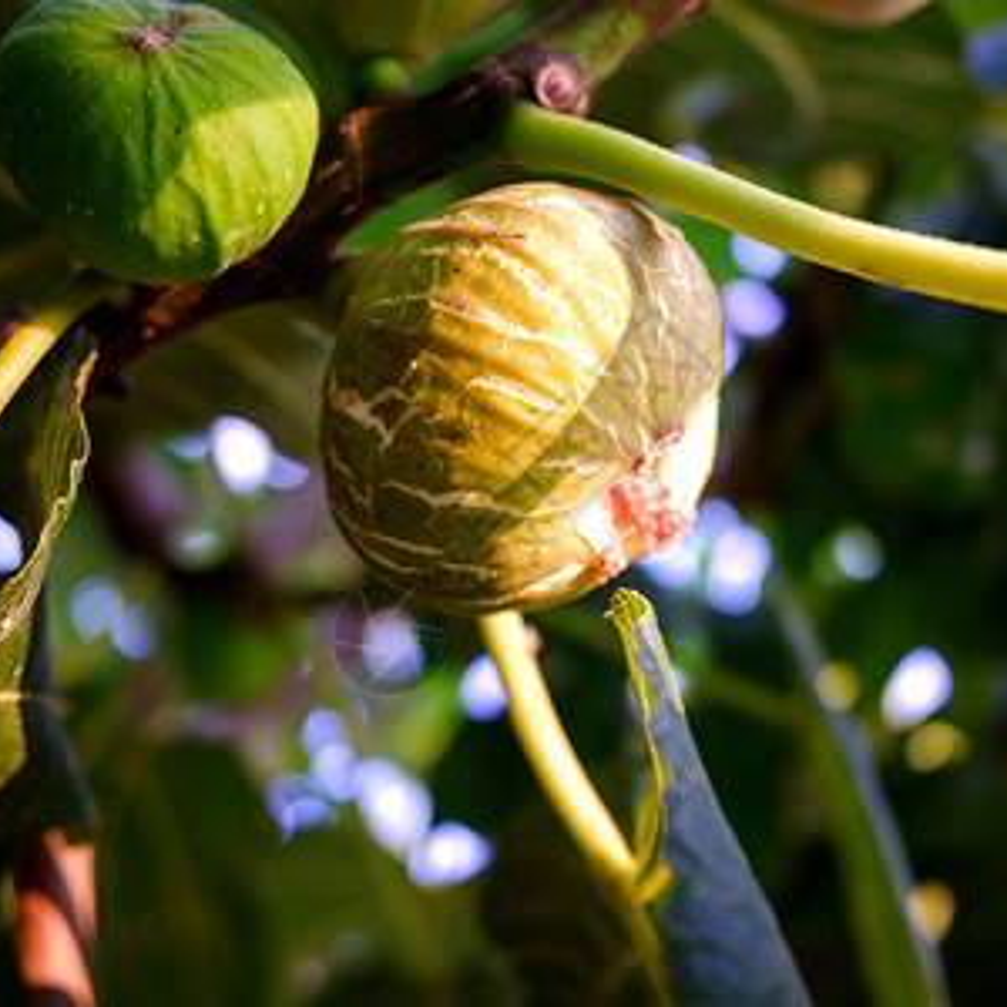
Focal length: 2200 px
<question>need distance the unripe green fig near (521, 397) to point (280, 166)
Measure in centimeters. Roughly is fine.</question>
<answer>4</answer>
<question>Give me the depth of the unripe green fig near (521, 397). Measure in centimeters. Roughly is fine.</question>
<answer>23</answer>
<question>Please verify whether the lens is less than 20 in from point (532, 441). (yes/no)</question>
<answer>yes</answer>
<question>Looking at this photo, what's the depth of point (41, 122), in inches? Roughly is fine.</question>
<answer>9</answer>
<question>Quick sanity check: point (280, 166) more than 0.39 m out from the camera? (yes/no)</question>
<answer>no</answer>
